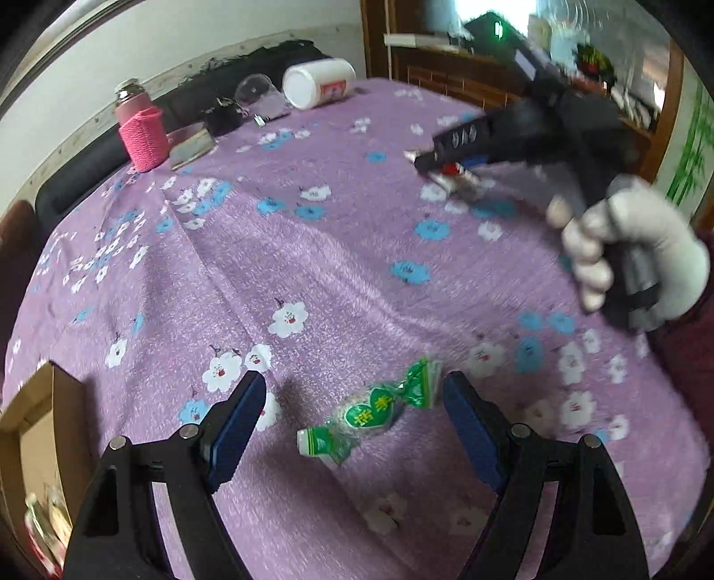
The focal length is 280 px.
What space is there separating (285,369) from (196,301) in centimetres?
8.4

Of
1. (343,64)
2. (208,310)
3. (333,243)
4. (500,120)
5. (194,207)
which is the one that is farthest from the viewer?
(343,64)

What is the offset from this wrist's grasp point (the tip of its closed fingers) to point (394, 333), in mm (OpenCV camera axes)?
(21, -18, 13)

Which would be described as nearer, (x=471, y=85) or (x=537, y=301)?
(x=537, y=301)

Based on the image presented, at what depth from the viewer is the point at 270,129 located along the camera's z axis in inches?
13.31

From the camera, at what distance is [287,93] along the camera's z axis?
358 mm

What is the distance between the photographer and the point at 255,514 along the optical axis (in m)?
0.094

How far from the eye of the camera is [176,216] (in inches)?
8.62

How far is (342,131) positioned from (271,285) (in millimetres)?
246

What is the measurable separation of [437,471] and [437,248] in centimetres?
13.4

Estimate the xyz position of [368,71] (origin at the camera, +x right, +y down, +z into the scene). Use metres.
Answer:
(0.078, -1.285, 1.142)

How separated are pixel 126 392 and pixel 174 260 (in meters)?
0.110

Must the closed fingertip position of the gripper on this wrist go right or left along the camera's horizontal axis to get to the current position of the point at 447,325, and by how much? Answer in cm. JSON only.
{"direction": "right", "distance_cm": 5.0}

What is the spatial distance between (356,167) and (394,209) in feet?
0.254

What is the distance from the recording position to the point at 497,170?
9.16 inches

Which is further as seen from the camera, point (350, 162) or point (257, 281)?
point (350, 162)

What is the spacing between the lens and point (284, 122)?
1.148ft

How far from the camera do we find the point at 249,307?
6.30 inches

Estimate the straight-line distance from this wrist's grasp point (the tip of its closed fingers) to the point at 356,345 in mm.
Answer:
16

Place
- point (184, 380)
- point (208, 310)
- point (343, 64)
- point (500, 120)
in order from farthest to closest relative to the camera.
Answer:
1. point (343, 64)
2. point (208, 310)
3. point (184, 380)
4. point (500, 120)

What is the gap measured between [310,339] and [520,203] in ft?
0.687

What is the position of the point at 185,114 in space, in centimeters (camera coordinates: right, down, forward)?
(-76.8, -84.6, 85.6)

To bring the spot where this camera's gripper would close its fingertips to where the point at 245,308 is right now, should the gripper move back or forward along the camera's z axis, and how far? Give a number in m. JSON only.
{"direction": "forward", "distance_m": 0.029}

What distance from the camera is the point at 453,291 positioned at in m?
0.155

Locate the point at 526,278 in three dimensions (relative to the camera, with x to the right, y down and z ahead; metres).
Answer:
(0.113, -0.015, 0.156)

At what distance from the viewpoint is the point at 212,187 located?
0.225 metres

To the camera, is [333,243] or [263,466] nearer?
[263,466]
